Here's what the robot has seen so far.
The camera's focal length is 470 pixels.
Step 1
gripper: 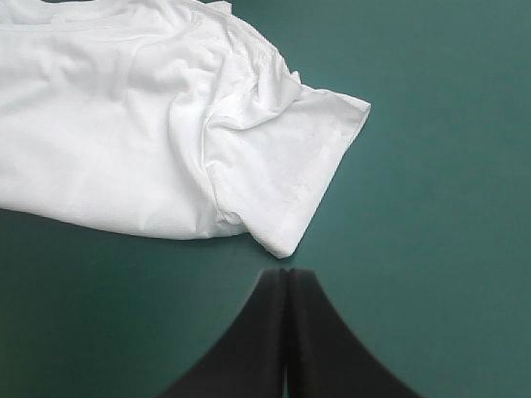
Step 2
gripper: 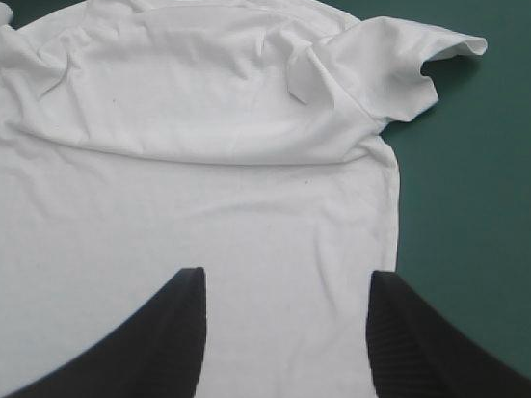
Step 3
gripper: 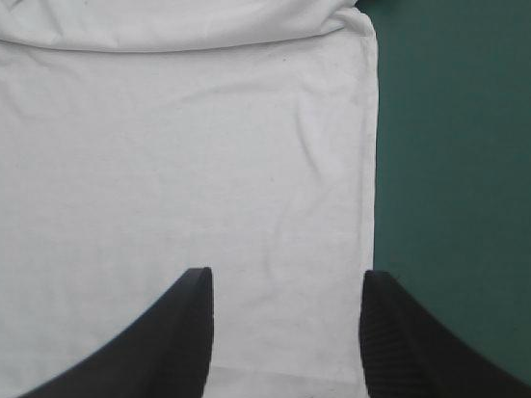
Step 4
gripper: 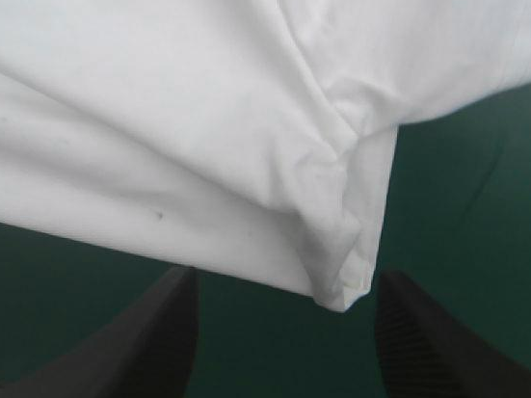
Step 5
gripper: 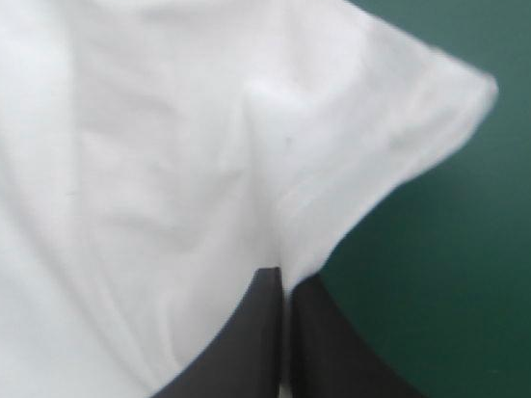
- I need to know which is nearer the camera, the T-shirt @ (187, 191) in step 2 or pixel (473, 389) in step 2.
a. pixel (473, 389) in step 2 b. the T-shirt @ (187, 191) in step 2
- a
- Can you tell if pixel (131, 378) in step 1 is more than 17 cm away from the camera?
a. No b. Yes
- b
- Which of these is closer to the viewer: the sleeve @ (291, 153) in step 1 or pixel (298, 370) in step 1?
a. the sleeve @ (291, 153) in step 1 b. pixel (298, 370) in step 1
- b
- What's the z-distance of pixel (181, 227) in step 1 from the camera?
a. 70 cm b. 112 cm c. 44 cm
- c
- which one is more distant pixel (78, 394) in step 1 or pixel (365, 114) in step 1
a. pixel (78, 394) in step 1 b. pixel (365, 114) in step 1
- b
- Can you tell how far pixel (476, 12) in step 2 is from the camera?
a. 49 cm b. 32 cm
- a
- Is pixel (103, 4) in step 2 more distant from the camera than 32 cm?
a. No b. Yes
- b
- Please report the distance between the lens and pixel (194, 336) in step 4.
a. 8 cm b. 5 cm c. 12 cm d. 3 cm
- c
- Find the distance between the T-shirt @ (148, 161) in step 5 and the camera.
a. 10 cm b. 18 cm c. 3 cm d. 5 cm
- b
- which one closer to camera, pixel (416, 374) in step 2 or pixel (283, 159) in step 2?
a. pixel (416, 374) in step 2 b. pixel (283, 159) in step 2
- a
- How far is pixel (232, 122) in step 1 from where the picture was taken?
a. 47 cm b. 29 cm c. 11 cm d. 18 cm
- a
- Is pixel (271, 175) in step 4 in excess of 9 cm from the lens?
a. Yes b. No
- a
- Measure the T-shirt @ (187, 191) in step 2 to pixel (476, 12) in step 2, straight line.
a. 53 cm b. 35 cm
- b
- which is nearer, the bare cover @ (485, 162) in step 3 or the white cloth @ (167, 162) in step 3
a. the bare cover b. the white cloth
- a
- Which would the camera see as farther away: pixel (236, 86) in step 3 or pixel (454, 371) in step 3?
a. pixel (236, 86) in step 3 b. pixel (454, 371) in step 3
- a
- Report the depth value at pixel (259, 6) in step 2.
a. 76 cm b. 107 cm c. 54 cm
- c
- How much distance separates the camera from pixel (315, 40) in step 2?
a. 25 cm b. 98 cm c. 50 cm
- c
